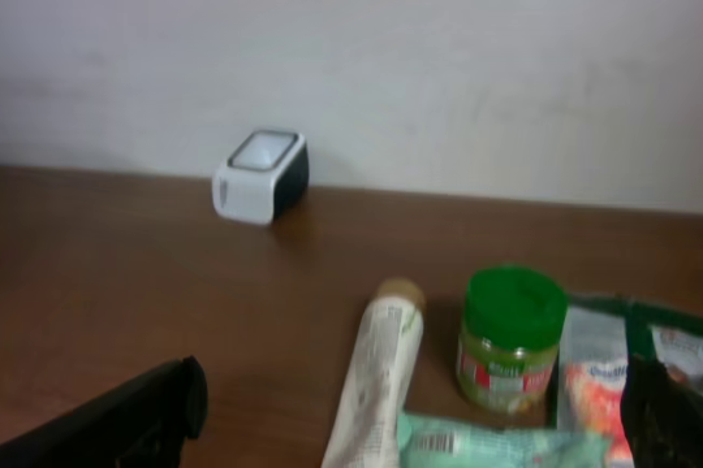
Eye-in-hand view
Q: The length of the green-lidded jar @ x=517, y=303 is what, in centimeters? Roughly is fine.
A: 10
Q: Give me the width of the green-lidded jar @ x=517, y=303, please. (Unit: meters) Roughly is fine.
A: 0.06
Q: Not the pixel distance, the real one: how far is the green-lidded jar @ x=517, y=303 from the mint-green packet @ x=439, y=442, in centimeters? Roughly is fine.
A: 10
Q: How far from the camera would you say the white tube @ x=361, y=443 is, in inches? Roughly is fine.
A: 9
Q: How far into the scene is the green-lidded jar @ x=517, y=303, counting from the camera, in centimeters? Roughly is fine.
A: 27
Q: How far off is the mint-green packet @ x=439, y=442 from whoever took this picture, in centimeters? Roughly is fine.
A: 24
